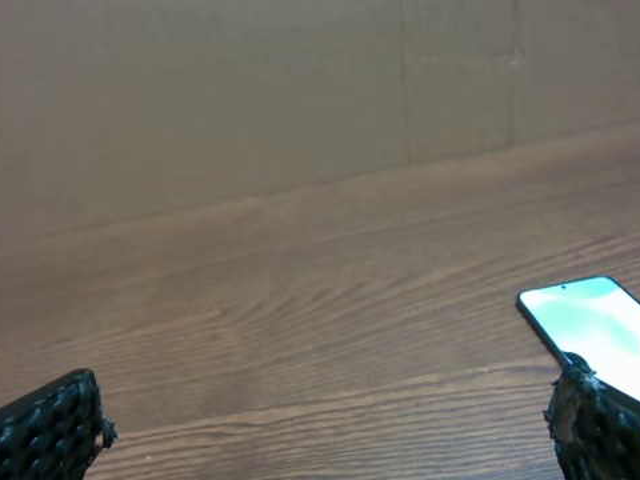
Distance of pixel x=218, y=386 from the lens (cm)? 32.3 cm, roughly.
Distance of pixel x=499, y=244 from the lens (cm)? 41.3 cm, roughly.
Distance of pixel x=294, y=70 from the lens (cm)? 54.2 cm, roughly.
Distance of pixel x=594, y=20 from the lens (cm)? 54.7 cm, roughly.
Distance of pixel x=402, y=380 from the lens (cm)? 29.7 cm, roughly.
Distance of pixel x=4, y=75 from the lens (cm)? 51.0 cm, roughly.
